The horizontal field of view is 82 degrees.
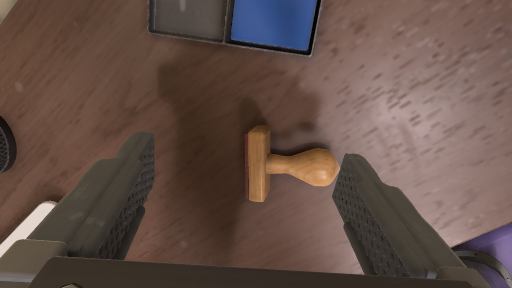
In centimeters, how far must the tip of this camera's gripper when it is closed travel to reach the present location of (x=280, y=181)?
12.7

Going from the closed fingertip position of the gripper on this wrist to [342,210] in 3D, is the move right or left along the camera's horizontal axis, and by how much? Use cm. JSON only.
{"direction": "right", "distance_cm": 4.6}

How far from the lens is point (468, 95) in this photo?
22.4cm

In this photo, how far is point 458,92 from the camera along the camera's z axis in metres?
0.225

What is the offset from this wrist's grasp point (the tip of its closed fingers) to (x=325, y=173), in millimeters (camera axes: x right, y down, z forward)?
(58, 11, 79)

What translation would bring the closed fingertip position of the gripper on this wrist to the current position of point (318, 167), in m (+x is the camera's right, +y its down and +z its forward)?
(0.052, 0.007, 0.079)

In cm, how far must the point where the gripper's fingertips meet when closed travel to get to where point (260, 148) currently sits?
8.7

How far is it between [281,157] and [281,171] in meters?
0.012

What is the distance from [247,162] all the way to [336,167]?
72 millimetres

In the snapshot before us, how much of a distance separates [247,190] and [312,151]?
0.064 metres

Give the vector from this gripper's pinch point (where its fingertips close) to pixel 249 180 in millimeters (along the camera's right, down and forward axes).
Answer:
(-2, 19, 96)

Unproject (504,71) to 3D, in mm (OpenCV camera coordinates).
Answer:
(180, -53, 215)

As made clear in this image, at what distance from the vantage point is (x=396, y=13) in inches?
8.66

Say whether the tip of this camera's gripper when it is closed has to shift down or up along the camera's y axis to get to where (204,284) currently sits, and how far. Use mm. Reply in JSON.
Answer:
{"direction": "down", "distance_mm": 16}

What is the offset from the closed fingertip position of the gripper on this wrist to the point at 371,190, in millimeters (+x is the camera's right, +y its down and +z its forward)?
(51, 7, -31)

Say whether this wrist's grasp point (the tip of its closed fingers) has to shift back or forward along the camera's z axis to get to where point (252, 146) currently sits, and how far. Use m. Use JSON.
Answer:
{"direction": "forward", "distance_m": 0.087}

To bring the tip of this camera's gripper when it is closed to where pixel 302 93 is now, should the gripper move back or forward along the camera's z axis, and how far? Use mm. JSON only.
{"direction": "forward", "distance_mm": 97}

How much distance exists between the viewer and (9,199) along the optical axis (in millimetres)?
359

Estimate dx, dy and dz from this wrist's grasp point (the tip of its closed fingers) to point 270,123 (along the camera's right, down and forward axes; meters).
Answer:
(0.016, -0.030, 0.110)

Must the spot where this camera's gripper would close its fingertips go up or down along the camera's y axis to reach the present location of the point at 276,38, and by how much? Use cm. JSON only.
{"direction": "up", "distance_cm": 9.4}
